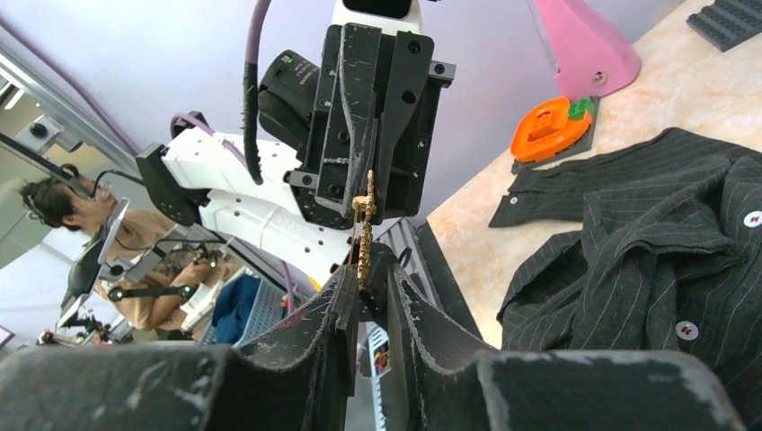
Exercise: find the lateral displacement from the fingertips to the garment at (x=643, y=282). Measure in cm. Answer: Best guess: 15.4 centimetres to the right.
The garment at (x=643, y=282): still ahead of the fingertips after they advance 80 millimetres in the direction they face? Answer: no
